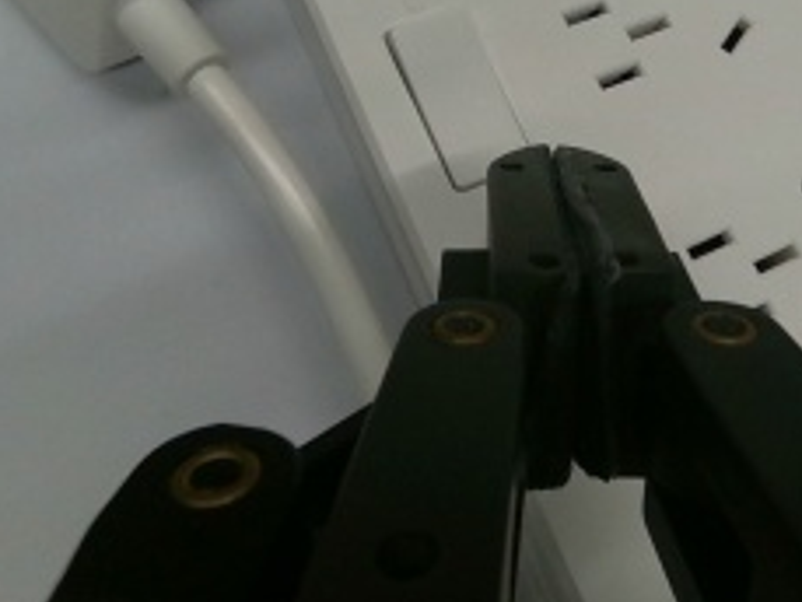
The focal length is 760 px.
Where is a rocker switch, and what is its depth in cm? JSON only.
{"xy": [453, 96], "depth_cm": 12.0}
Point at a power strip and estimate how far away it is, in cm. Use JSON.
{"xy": [737, 117], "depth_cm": 12.5}
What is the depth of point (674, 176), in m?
0.12
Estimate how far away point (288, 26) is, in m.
0.15
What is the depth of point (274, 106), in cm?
14.3
